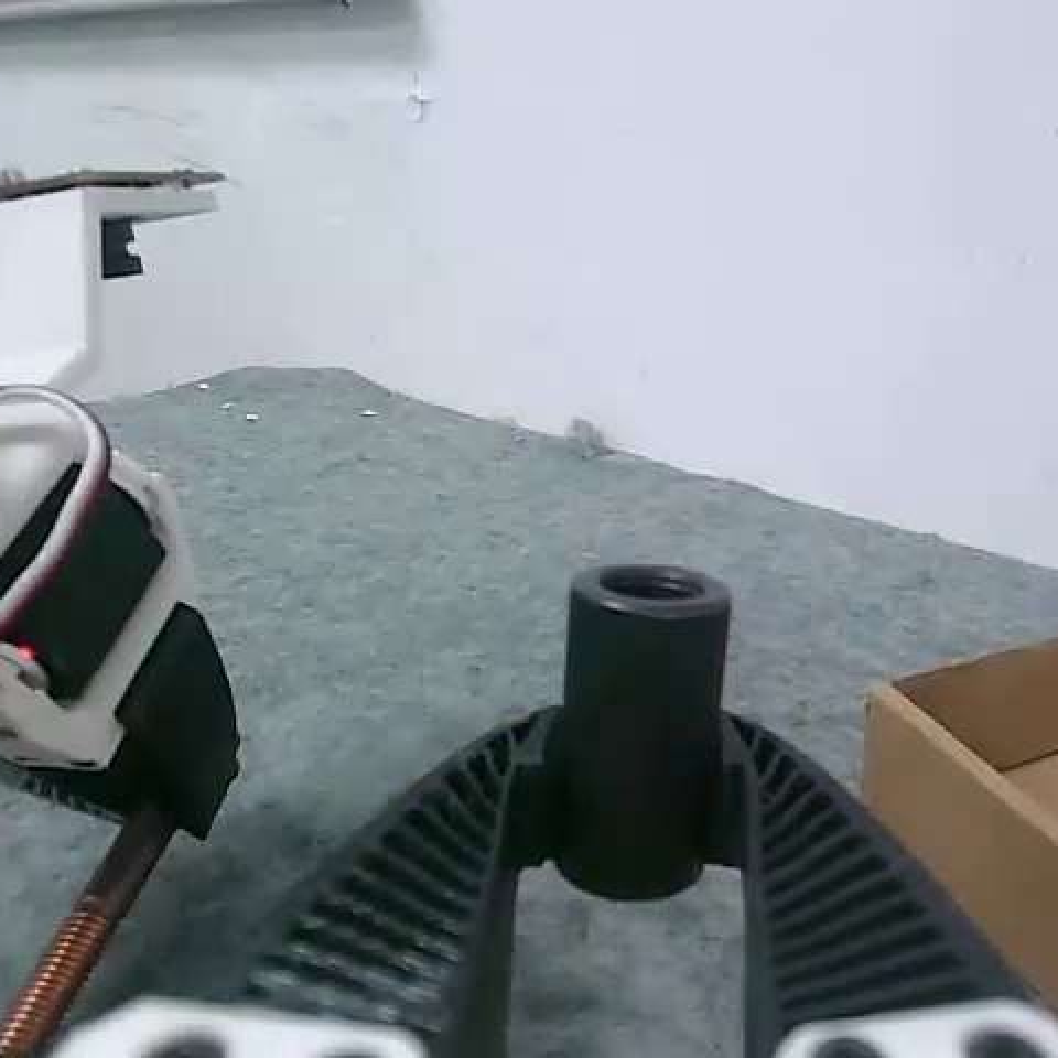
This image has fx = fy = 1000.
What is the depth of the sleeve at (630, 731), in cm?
12.4
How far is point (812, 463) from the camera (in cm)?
47.4
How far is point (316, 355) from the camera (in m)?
0.651
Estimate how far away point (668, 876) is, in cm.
11.9
